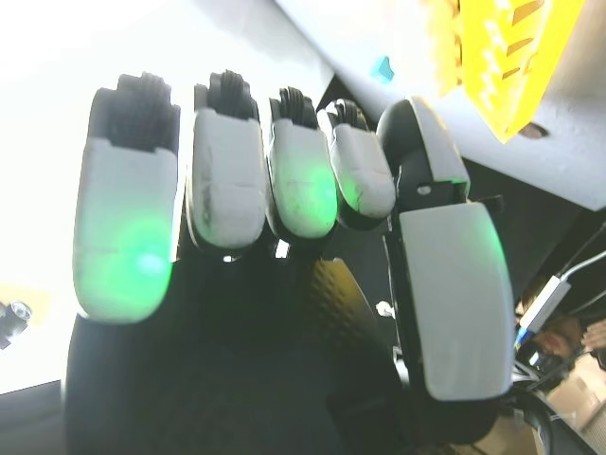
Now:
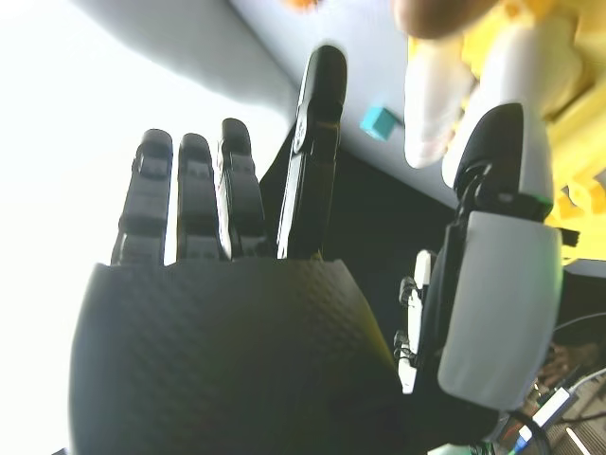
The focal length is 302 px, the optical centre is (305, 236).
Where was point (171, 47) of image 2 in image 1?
[232, 26]
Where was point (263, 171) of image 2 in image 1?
hidden
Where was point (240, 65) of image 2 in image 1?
[279, 40]
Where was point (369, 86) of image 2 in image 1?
[370, 38]
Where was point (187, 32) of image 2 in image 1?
[243, 16]
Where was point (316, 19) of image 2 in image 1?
out of view
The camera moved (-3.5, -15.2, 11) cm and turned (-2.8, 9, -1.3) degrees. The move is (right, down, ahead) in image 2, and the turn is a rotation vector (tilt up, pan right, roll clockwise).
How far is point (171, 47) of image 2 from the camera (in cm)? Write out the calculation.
In image 1: (232, 26)
Lens distortion: too large to triangulate
Estimated depth ≈ 29.7 cm
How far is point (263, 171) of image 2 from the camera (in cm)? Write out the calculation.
In image 1: hidden, so can't triangulate
Estimated depth ≈ 52.1 cm
